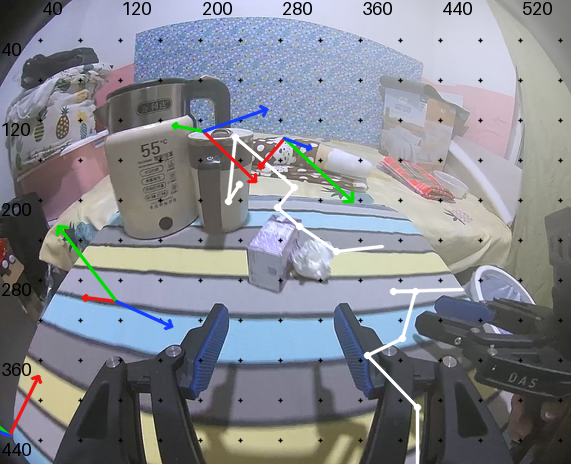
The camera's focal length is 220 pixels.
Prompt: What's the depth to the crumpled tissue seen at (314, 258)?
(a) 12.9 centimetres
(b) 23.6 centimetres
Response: b

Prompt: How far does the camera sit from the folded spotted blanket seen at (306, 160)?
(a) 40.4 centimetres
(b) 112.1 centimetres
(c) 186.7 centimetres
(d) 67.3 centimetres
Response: d

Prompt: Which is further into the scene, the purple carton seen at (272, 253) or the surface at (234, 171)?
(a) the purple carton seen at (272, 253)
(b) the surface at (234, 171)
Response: b

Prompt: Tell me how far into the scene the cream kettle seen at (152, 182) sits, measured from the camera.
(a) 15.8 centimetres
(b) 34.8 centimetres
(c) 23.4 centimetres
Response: c

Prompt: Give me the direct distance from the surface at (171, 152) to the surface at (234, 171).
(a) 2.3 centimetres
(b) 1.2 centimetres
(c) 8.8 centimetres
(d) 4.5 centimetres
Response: c

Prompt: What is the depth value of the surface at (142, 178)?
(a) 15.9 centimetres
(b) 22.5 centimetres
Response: b

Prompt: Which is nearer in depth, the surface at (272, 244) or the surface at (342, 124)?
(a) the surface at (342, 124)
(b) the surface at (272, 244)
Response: b

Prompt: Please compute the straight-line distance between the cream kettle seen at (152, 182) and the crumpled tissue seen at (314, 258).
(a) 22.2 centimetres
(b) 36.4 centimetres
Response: a

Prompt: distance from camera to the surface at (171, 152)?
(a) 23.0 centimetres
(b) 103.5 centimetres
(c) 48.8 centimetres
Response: a

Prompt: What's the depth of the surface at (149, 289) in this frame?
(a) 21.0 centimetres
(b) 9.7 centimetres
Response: a

